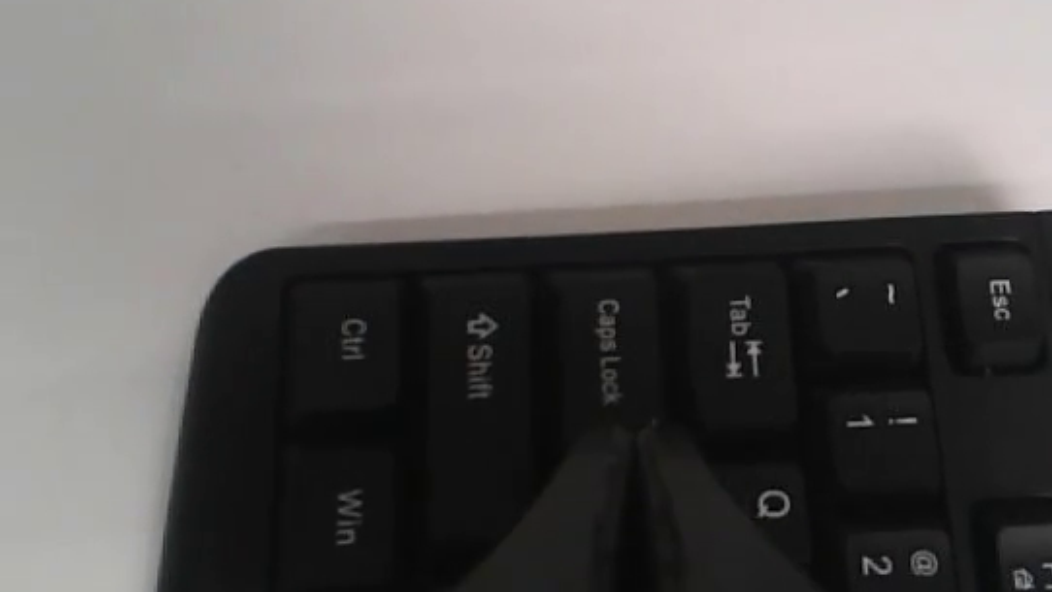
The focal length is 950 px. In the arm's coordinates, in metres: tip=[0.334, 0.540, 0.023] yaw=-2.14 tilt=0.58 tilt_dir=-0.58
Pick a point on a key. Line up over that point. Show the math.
Key: pixel (342, 323)
Spot straight below the gripper: (624, 534)
Error right in the image ~ -0.041 m
Error up in the image ~ 0.029 m
Image right, in the arm's axes = (cos(yaw), sin(yaw)) = (cos(-2.14), sin(-2.14)) = (-0.539, -0.842)
Image up, in the arm's axes = (-sin(yaw), cos(yaw)) = (0.842, -0.539)
Move = error right * image right + error up * image up = -0.041 * (-0.539, -0.842) + 0.029 * (0.842, -0.539) = (0.047, 0.019) m
Target = tip + move = (0.334, 0.540) + (0.047, 0.019) = (0.381, 0.559) m
Distance to move = sqrt(0.047**2 + 0.019**2) = 0.051 m
Lined up before moving (within 0.02 m)? 0.051 >= 0.02, so no
